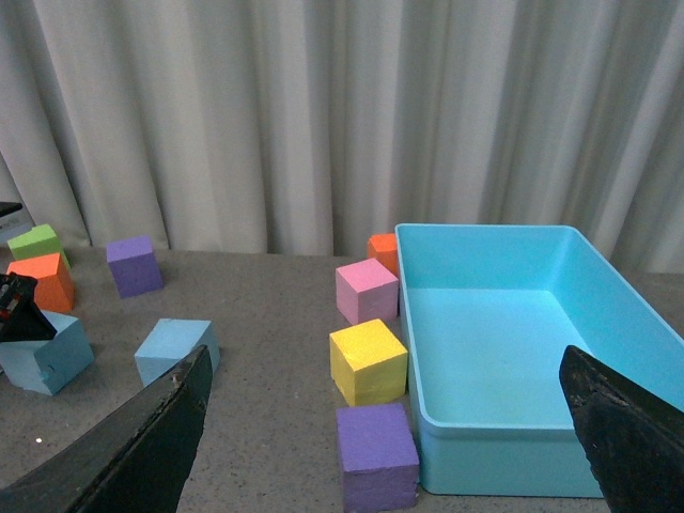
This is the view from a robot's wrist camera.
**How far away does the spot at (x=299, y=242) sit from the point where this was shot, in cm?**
The camera is 72.5 cm from the spot at (x=299, y=242).

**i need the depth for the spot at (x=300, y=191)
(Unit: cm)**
Estimated at 67.0 cm.

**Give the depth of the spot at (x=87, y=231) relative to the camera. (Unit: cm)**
Roughly 74.5 cm.

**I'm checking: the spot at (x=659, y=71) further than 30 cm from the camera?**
yes

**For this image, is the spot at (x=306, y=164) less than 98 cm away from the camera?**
yes

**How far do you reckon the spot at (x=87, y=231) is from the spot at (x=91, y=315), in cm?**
It comes to 24.2 cm.

